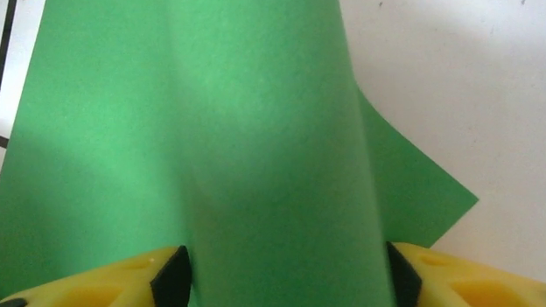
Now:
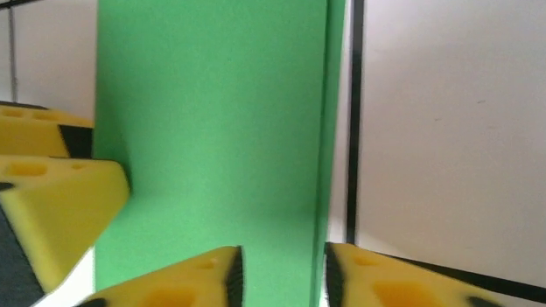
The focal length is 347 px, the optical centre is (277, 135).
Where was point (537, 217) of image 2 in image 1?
out of view
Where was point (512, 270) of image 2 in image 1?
out of view
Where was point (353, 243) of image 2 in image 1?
on the gripper
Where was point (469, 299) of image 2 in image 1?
on the gripper
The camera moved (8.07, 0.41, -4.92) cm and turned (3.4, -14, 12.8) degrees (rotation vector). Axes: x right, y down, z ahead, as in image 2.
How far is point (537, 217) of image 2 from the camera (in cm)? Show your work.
Same point in image 1: out of view, so can't triangulate
Estimated depth: about 8.4 cm
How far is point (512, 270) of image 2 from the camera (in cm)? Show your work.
Same point in image 1: out of view, so can't triangulate
Estimated depth: about 8.7 cm
